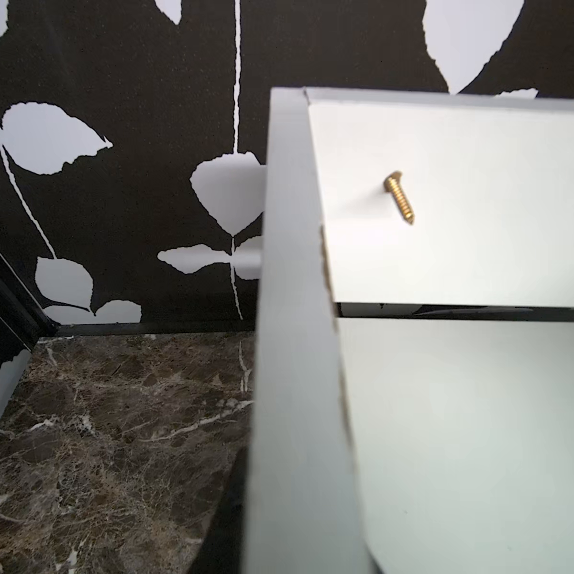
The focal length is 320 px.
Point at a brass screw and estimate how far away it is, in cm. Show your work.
Pixel: (391, 182)
Opposite edges: (391, 174), (404, 219)
Apparent size = sqrt((404 - 391)^2 + (219 - 174)^2) = 47 px
True size: about 1.5 cm
Depth = focal length * true size / apparent size = 320 * 1.5 / 47 = 10.2 cm
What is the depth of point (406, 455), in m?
0.13
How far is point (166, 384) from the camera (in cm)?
41.8
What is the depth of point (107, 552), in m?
0.31
